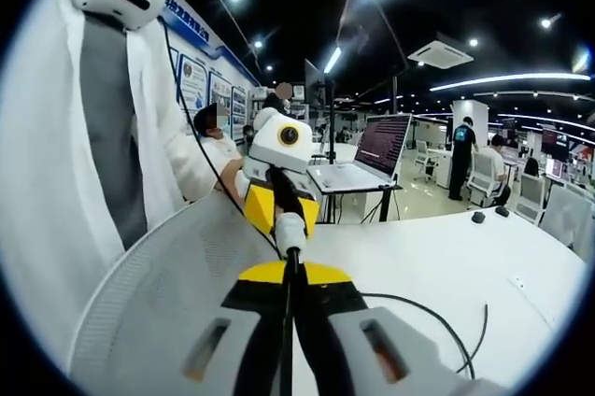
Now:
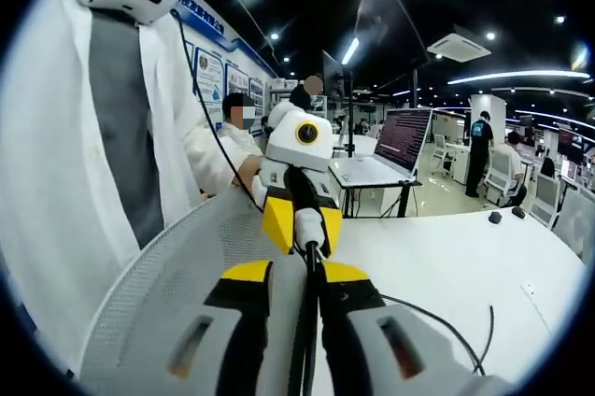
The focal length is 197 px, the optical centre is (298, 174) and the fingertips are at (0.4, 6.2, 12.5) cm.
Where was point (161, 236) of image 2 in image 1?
[146, 236]
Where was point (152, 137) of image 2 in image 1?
[137, 141]
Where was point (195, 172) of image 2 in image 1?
[178, 177]
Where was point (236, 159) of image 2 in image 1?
[219, 164]
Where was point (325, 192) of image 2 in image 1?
[303, 188]
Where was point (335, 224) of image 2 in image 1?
[312, 214]
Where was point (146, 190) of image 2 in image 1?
[130, 192]
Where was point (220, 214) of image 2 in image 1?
[204, 216]
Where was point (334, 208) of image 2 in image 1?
[312, 200]
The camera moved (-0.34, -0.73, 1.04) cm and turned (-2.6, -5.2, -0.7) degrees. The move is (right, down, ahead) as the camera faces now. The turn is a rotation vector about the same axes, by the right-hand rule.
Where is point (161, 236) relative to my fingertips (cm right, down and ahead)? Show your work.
In image 1: (146, 236)
Lens distortion: too large to triangulate
Depth by eye ≈ 15.5 cm
Right of the camera ≈ -13.8 cm
Down from the camera ≈ 6.2 cm
Offset = (right, down, depth) − fingertips = (-13.8, 6.2, 15.5) − (0.4, 6.2, 12.5) = (-14.2, 0.0, 3.0) cm
Between the fingers? no
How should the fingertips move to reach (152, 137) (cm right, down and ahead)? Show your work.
In image 1: (137, 141)
Lens distortion: too large to triangulate
Depth by eye ≈ 18.8 cm
Right of the camera ≈ -17.7 cm
Down from the camera ≈ -4.5 cm
Offset = (right, down, depth) − fingertips = (-17.7, -4.5, 18.8) − (0.4, 6.2, 12.5) = (-18.1, -10.7, 6.3) cm
Between the fingers? no
